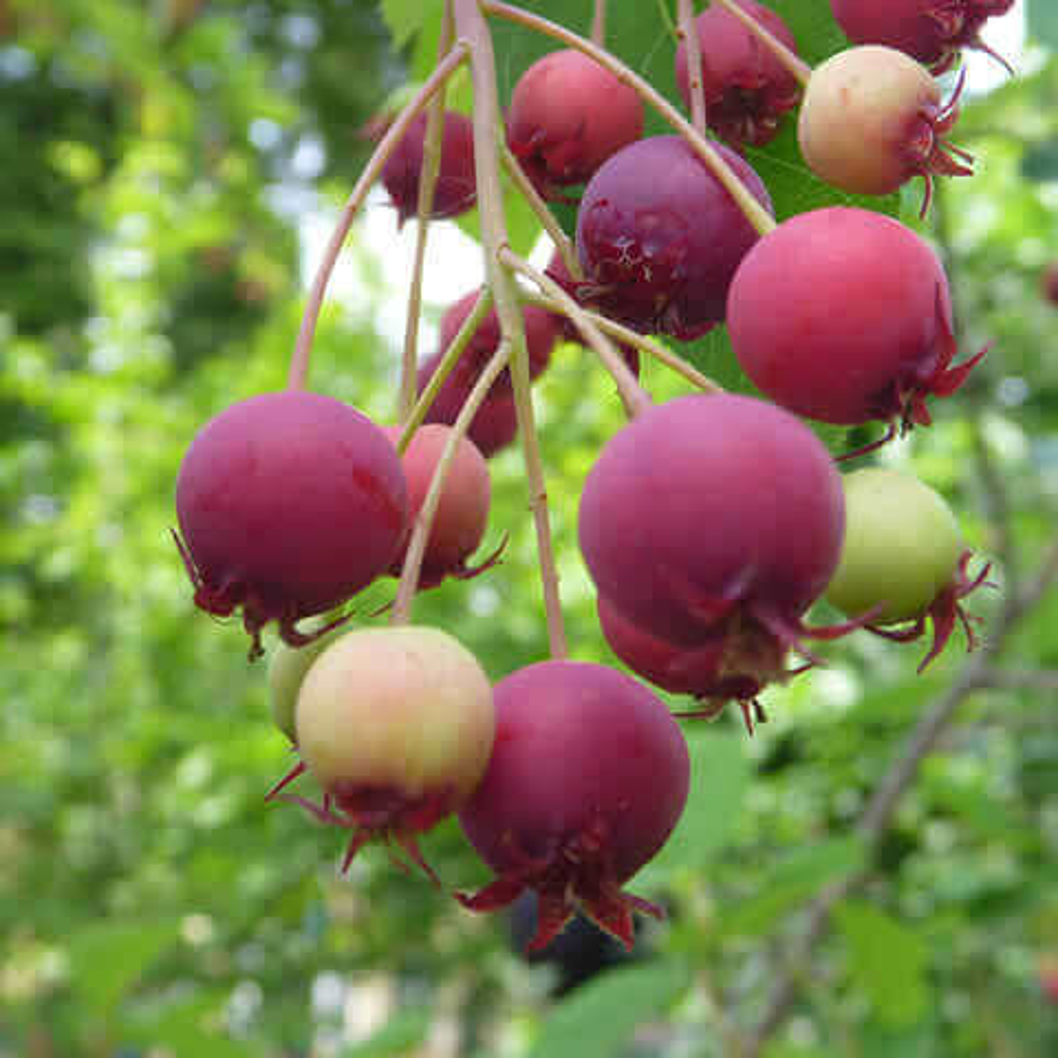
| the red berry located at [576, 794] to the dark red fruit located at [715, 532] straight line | 0.014 m |
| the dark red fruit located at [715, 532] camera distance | 0.077 m |
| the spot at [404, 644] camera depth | 0.084 m |
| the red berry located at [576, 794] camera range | 0.085 m |
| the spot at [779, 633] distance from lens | 0.078 m |
